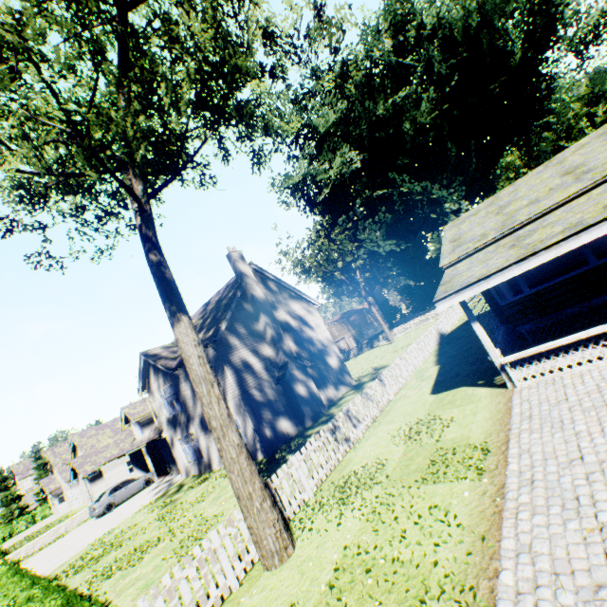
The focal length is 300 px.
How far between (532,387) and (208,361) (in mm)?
9227

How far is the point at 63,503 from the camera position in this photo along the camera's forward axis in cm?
4362

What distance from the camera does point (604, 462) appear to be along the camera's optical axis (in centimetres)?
507

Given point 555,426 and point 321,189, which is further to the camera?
point 321,189

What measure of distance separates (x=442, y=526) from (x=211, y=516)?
31.9 ft

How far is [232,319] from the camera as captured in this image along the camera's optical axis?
18.6m

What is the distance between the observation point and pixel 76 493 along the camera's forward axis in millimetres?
38719

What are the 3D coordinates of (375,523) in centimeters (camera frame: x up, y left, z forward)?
(-467, -152, 645)

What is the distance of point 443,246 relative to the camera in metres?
15.2

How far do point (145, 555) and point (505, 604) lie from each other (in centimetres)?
1268

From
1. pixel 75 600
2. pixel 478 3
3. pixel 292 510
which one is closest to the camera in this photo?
pixel 75 600

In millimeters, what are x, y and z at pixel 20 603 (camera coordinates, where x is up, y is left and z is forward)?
(-7082, 6679, 7160)

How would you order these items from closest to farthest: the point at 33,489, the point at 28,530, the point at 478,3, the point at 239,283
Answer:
1. the point at 239,283
2. the point at 478,3
3. the point at 28,530
4. the point at 33,489

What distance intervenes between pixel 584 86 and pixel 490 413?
225ft

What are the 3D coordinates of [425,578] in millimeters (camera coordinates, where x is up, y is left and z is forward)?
(-4216, -1871, 4660)

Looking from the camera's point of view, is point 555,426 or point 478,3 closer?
point 555,426

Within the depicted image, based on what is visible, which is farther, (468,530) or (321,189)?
(321,189)

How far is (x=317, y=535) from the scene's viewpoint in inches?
282

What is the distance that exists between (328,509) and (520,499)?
4.62 m

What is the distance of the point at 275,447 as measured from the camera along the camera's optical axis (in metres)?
16.5

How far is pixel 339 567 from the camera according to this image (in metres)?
5.75

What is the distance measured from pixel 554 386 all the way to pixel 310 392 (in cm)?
1328

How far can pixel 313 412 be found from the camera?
1878cm
